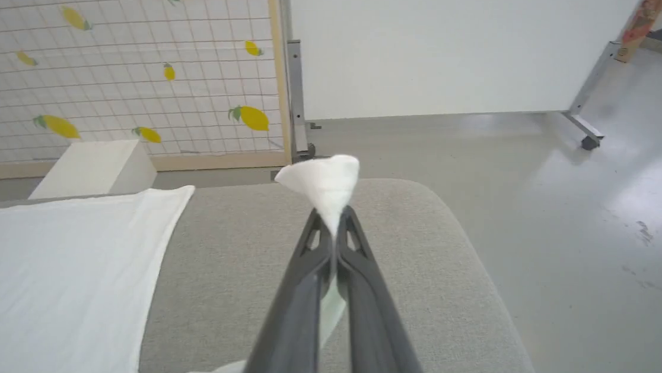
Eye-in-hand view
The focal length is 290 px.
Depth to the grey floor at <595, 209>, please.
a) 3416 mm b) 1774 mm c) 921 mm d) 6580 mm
c) 921 mm

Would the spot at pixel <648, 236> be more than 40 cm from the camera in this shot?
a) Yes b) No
a) Yes

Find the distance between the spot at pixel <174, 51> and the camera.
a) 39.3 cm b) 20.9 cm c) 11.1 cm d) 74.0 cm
d) 74.0 cm

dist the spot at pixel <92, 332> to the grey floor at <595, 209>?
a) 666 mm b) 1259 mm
b) 1259 mm

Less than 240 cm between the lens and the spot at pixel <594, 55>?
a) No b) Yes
b) Yes

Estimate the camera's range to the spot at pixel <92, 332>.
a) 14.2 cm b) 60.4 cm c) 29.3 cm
c) 29.3 cm

